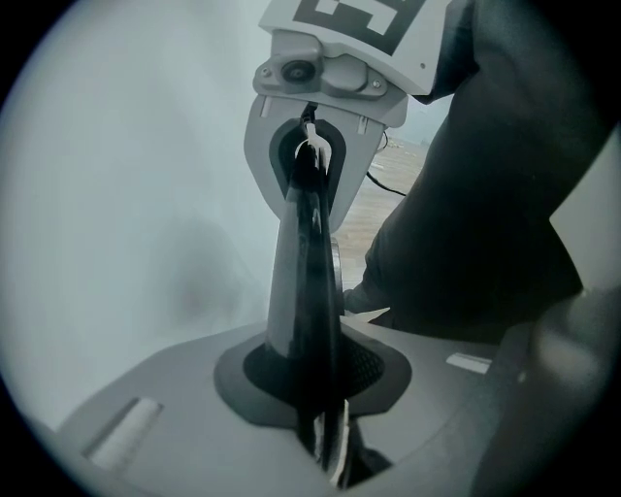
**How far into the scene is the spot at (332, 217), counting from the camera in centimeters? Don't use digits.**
eleven centimetres

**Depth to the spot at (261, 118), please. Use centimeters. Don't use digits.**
eight centimetres

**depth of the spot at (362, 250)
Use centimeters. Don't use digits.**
one hundred twenty-four centimetres

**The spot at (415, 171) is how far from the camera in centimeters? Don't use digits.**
two hundred fifty-five centimetres

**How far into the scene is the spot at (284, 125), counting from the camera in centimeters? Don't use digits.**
eight centimetres

